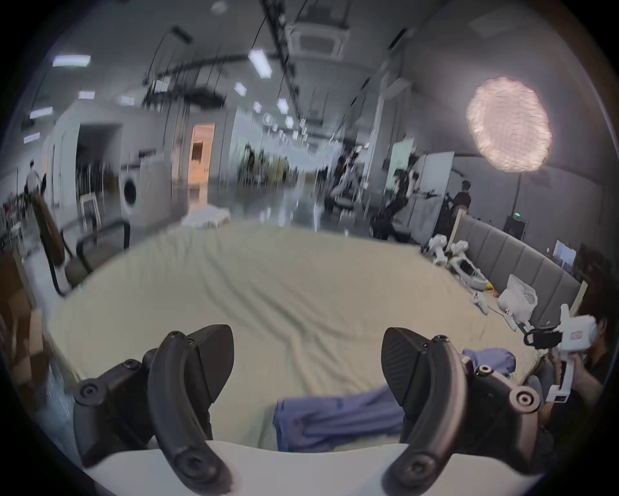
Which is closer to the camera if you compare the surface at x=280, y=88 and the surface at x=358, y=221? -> The surface at x=358, y=221 is closer.
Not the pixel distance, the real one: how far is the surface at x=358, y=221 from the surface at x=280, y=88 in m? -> Roughly 6.14 m.
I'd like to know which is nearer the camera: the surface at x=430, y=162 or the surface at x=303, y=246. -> The surface at x=303, y=246 is in front.
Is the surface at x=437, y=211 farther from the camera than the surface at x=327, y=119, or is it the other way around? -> Farther: the surface at x=327, y=119
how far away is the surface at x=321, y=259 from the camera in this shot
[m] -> Close to 0.77 m.
